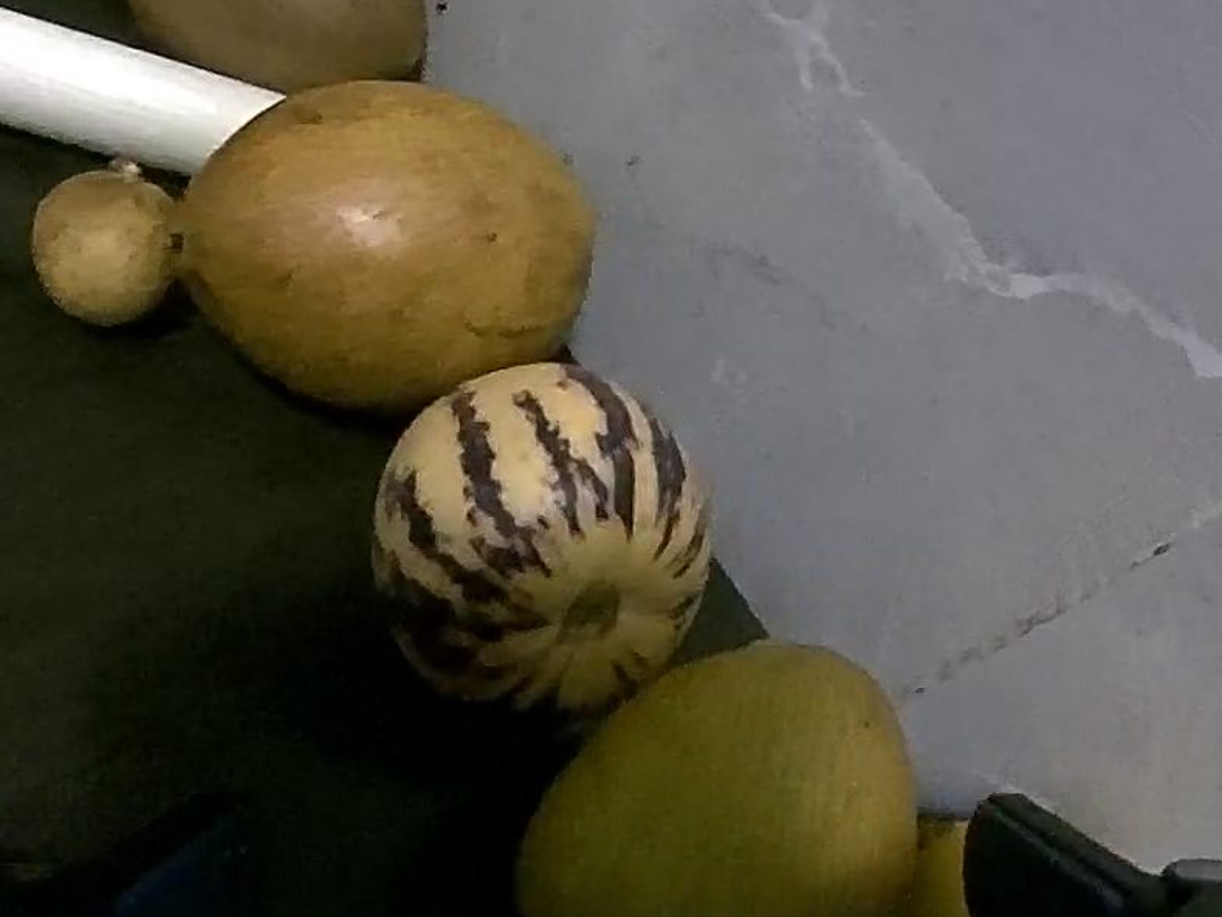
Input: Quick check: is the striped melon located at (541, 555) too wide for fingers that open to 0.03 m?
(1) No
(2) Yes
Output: (2) Yes
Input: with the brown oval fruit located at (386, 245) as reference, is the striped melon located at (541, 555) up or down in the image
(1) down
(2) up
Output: (1) down
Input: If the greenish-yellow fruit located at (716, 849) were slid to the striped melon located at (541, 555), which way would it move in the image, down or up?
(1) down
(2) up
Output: (2) up
